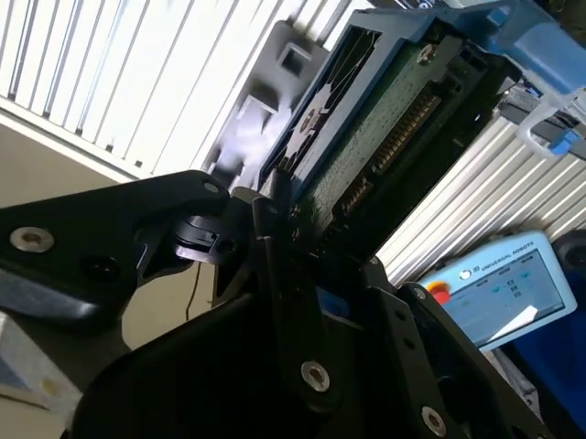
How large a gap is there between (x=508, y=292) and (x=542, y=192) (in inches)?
6.56

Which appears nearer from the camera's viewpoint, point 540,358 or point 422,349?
point 422,349

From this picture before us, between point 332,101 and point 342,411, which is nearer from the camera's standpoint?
point 342,411

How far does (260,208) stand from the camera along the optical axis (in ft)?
0.365

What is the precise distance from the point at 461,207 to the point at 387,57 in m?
0.472

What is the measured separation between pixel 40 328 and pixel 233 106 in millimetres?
419

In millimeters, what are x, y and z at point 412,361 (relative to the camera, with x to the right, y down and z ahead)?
(26, 30, 78)

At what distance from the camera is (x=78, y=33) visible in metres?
0.401

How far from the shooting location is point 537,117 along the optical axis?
315 millimetres

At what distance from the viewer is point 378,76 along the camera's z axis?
11.1cm

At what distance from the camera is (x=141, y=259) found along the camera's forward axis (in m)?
0.087

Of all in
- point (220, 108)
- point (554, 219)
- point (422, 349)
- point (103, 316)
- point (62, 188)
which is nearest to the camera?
point (103, 316)

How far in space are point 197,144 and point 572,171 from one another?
0.516 m

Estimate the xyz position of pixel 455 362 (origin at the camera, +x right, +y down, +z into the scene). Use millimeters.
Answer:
(42, 37, 94)

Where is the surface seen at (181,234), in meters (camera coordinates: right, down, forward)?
(-0.031, 0.003, 0.099)

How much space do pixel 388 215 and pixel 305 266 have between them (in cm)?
2.9

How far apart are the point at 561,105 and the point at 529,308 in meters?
0.427

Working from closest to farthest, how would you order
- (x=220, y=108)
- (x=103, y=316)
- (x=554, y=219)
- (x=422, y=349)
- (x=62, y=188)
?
(x=103, y=316)
(x=422, y=349)
(x=220, y=108)
(x=62, y=188)
(x=554, y=219)

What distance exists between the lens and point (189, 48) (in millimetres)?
410

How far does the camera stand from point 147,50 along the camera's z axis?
0.411 meters

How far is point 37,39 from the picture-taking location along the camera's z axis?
1.326 ft

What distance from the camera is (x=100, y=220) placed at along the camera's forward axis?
2.93 inches

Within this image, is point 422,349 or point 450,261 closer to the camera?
point 422,349
